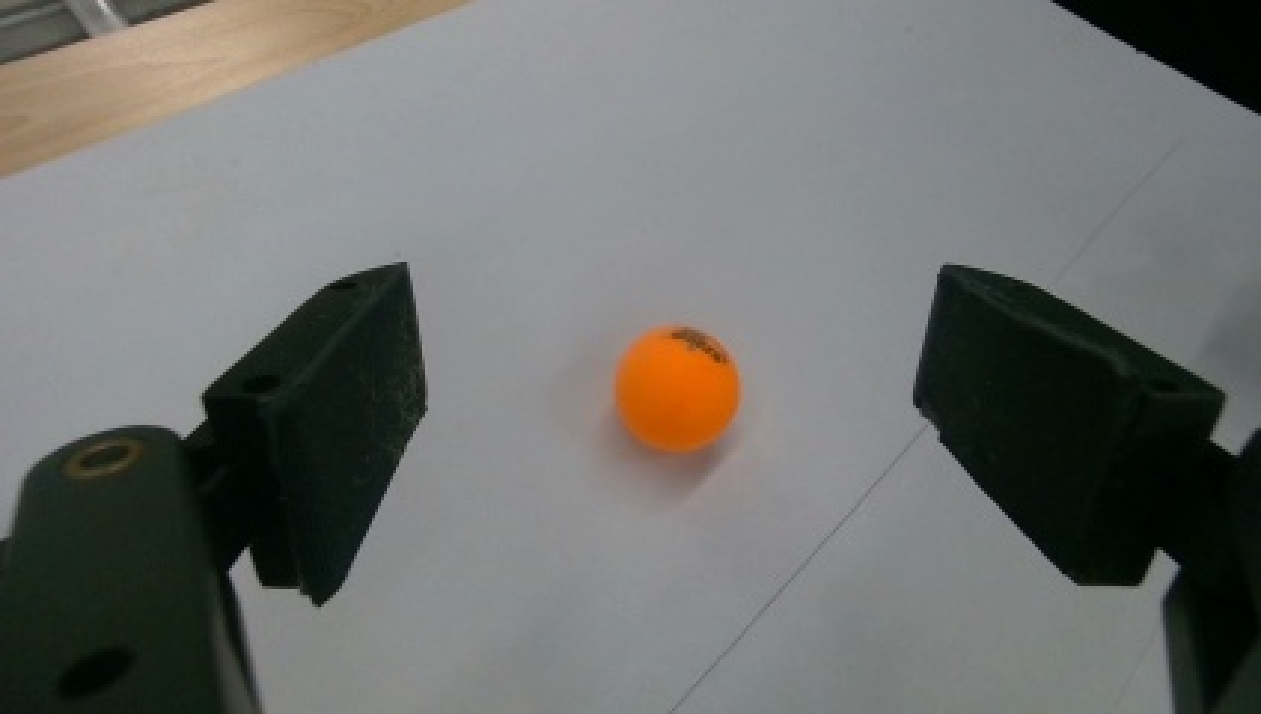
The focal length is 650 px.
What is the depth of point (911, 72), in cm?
35.2
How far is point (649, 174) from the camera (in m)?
0.285
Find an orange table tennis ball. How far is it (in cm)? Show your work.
Position in the image: (676, 391)
Edges: (617, 389), (739, 389)
Apparent span = 739 - 617 = 122 px
Actual span ≈ 3.7 cm
Distance from the camera = focal length × actual span / apparent span = 650 × 3.7 / 122 = 19.7 cm
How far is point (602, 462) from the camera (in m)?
0.213
